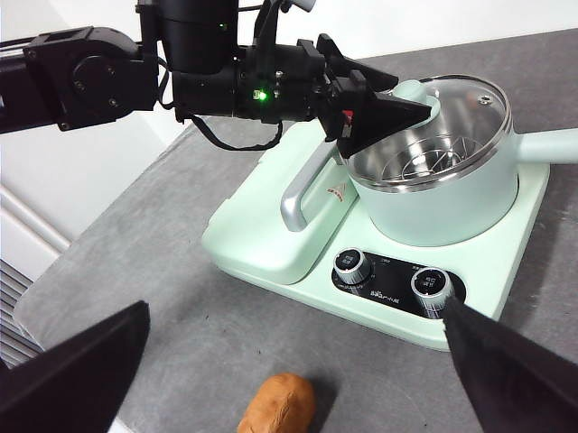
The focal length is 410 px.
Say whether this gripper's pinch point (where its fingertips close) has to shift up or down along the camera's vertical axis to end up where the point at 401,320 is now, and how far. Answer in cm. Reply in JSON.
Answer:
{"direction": "down", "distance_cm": 6.5}

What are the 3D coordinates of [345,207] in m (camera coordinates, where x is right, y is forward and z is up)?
(0.058, 0.480, 0.009)

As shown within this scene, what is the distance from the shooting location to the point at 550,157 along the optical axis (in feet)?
1.136

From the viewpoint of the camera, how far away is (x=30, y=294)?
0.799 metres

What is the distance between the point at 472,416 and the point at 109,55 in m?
0.401

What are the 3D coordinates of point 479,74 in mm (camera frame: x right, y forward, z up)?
(292, 653, 225)

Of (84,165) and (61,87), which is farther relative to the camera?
(84,165)

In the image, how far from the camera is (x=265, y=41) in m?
0.299

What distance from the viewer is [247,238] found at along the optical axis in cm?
48.4

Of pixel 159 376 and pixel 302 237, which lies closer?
pixel 302 237

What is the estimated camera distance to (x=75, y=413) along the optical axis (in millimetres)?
88

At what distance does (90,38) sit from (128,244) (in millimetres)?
540

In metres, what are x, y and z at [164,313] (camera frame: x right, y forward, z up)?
(-0.191, 0.593, -0.143)

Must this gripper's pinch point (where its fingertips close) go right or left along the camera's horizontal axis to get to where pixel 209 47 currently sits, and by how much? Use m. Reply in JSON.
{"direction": "left", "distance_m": 0.065}

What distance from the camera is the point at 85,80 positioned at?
0.298 metres

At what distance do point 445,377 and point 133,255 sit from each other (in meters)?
0.570

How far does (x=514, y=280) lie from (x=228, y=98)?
12.55 inches

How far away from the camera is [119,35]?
316mm

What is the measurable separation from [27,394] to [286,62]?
28.7 centimetres

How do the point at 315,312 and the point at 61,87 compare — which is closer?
the point at 61,87

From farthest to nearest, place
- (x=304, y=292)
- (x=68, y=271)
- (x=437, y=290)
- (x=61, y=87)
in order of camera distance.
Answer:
(x=68, y=271)
(x=304, y=292)
(x=437, y=290)
(x=61, y=87)

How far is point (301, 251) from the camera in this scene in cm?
43.9

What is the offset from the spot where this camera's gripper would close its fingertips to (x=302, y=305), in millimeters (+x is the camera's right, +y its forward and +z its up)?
(7, 371, -80)

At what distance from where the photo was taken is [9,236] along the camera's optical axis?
1.314 m

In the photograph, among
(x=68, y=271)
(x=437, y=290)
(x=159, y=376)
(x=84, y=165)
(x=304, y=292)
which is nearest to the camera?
(x=437, y=290)

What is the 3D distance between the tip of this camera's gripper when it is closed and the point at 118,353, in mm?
50

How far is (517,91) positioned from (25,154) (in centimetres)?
139.3
